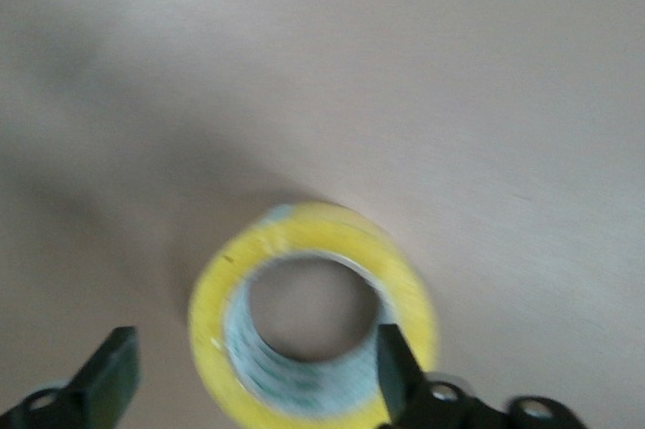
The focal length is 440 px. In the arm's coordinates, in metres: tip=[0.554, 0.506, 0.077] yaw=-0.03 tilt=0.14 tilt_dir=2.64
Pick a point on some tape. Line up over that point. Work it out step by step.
Tape: pixel (218, 322)
Spot straight below the gripper: (283, 275)
Gap right in the picture ≈ -0.025 m
Gap up in the picture ≈ -0.010 m
Picture right, in the arm's axes = (cos(yaw), sin(yaw)) = (cos(-0.03), sin(-0.03)) = (1.000, -0.030)
Picture up, in the arm's axes = (-sin(yaw), cos(yaw)) = (0.030, 1.000)
Move = gap right × picture right + gap up × picture up = -0.025 × (1.000, -0.030) + (-0.010) × (0.030, 1.000) = (-0.025, -0.009) m
Goal = tip + move = (0.554, 0.506) + (-0.025, -0.009) = (0.529, 0.497) m
Length of the move = √((-0.025)² + (-0.009)²) = 0.027 m
Already lined up (within 0.02 m)? 0.027 ≥ 0.02, so no
